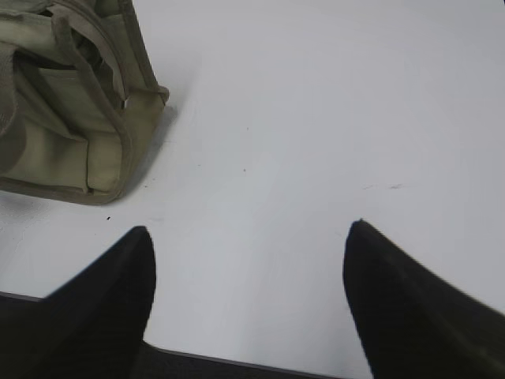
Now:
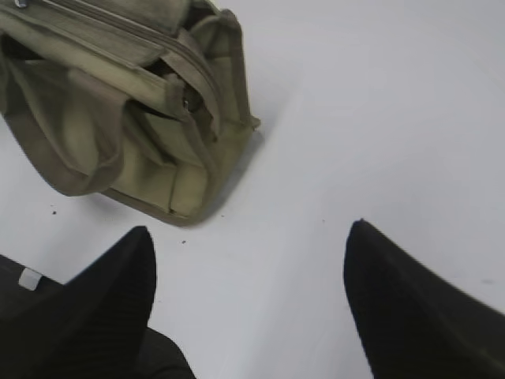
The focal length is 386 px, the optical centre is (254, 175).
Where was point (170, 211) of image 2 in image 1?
[89, 190]
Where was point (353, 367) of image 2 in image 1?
[295, 290]
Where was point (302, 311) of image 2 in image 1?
[239, 254]
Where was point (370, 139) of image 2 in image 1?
[276, 98]
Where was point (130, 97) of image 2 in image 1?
[18, 47]
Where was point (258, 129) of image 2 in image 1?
[169, 104]
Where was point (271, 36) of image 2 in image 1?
[168, 26]
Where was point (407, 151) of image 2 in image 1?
[310, 102]
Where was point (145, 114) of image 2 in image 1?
[40, 71]
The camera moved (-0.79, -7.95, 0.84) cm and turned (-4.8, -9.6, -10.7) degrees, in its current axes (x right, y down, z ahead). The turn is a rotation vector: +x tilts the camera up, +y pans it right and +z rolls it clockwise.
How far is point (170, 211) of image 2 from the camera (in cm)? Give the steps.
Match in image 1: (89, 190)
Lens distortion: small
With the camera's turn undone = (89, 190) rotated by (4.8, 9.6, 10.7) degrees = (163, 134)
Parallax in y = 134 − 211 = -77 px
Pixels from centre = 134 − 175 = -41 px
Depth = (focal length × move down − pixels from centre × move ahead) / parallax = (386 × (-7.95) − (-41) × 0.84) / (-77) = (-3068.7 − (-34.44)) / (-77) = -3034.26 / (-77) = 39.4 cm
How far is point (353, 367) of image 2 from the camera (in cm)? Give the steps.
Match in image 1: (295, 290)
Lens distortion: small
With the camera's turn undone = (295, 290) rotated by (4.8, 9.6, 10.7) degrees = (341, 270)
Parallax in y = 270 − 367 = -97 px
Pixels from centre = 270 − 175 = 95 px
Depth = (focal length × move down − pixels from centre × move ahead) / parallax = (386 × (-7.95) − 95 × 0.84) / (-97) = (-3068.7 − 79.8) / (-97) = -3148.5 / (-97) = 32.5 cm
